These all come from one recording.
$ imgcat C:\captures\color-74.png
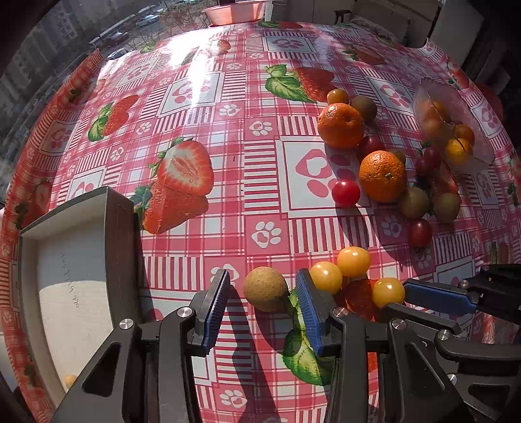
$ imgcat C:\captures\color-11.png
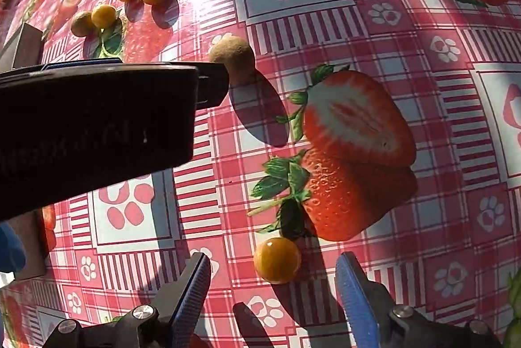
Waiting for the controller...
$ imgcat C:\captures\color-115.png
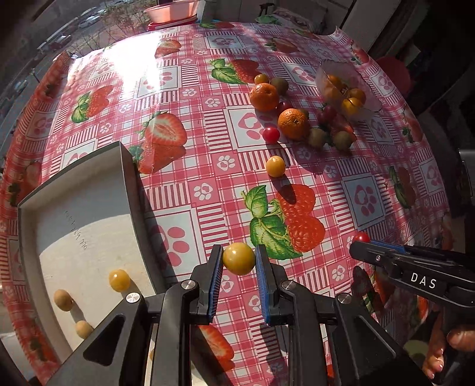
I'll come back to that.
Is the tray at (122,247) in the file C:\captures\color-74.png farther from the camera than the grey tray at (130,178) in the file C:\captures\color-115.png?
No
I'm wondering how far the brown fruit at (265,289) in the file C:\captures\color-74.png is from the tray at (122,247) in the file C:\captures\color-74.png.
104 mm
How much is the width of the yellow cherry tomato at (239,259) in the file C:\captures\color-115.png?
22 mm
